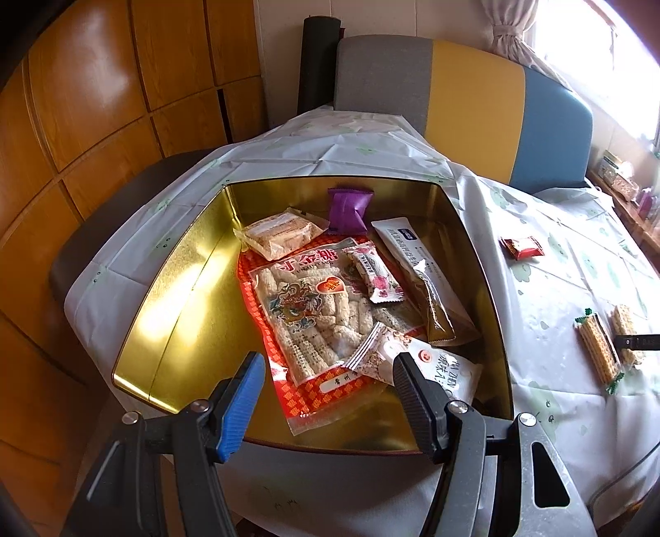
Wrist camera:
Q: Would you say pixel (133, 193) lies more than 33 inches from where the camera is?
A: No.
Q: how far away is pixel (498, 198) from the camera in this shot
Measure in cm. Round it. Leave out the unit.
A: 34
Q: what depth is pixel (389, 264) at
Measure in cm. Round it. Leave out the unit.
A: 23
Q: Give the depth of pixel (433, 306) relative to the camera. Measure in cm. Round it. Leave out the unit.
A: 18
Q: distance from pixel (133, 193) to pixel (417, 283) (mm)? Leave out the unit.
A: 680
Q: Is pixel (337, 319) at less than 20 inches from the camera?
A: Yes.
